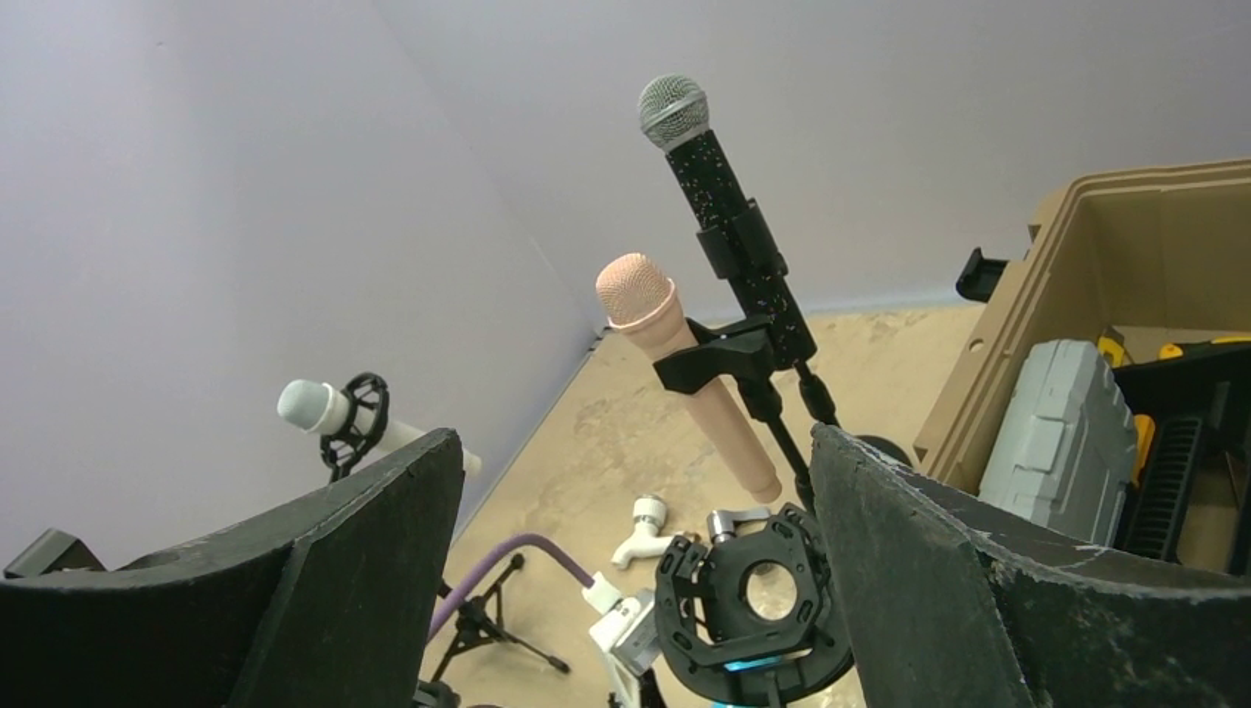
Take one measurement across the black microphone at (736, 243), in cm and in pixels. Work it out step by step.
Physical span ≈ 23.4 cm
Edges: (657, 78), (797, 369)
Span in the image = √((797 - 657)² + (369 - 78)²) = 323 px
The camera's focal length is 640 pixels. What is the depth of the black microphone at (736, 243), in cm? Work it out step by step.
Depth = focal length × physical span / span in the image = 640 × 23.4 / 323 = 46.4 cm
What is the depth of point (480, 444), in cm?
104.9
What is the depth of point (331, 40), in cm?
89.0
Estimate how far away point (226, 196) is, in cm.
79.3
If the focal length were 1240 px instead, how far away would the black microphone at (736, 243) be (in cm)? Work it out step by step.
Depth = focal length × physical span / span in the image = 1240 × 23.4 / 323 = 89.8 cm
